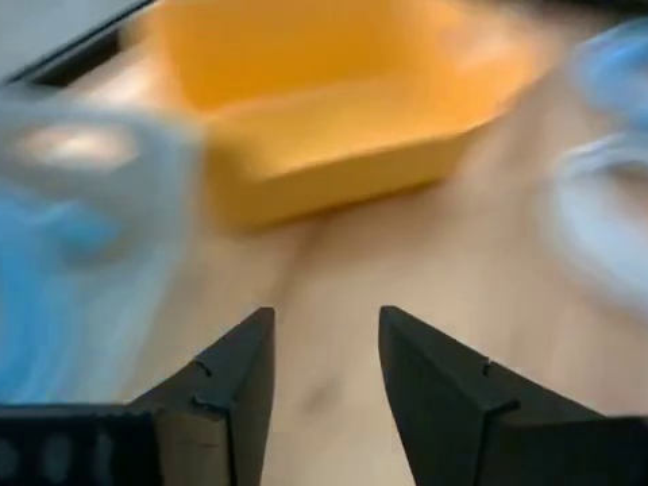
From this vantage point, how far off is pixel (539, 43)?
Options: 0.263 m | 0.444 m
0.444 m
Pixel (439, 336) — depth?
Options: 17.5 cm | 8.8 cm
8.8 cm
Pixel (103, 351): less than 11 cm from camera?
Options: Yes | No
No
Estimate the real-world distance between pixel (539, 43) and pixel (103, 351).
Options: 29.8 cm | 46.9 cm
46.9 cm
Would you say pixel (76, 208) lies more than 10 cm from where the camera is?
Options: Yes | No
Yes
